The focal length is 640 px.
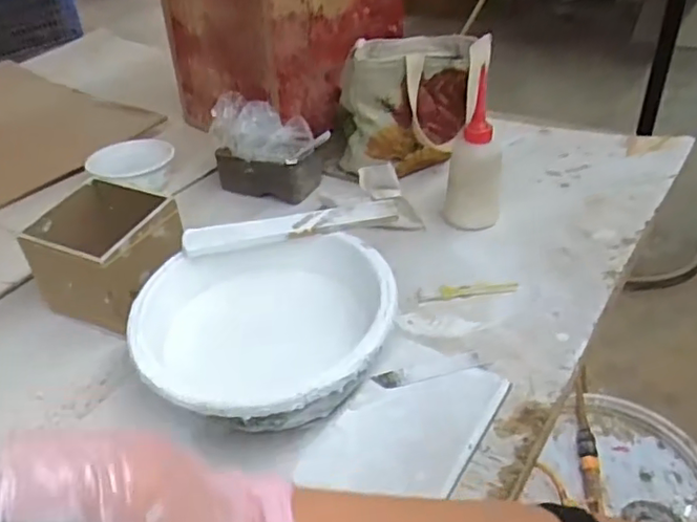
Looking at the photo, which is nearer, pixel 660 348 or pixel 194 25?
pixel 194 25

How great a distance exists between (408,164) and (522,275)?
0.228 metres

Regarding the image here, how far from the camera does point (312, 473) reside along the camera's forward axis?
1.589ft

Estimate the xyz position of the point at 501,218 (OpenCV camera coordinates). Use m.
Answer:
(0.179, -0.050, 0.761)

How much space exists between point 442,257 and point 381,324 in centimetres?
23.7

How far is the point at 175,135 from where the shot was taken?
3.425ft

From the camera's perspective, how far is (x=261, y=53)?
0.828 metres

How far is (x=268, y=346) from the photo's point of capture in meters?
0.573

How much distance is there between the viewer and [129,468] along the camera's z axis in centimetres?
22.2

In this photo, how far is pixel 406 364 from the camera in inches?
22.18

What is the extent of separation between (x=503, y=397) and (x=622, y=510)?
19.13 inches

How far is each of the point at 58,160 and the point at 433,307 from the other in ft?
2.009

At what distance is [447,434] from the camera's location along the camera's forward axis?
509 mm

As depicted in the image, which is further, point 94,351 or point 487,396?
point 94,351

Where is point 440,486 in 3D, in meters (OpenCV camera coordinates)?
(0.067, 0.166, 0.473)

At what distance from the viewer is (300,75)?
2.727 ft

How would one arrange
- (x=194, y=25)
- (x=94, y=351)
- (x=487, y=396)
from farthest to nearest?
(x=194, y=25) > (x=94, y=351) > (x=487, y=396)

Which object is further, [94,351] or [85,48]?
[85,48]

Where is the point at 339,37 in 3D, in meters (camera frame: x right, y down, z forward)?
(-0.012, -0.300, 0.855)

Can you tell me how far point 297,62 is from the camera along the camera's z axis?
82.1 centimetres

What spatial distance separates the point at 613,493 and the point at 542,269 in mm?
416

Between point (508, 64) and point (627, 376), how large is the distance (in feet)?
4.104

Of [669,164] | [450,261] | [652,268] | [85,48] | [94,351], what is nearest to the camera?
[94,351]
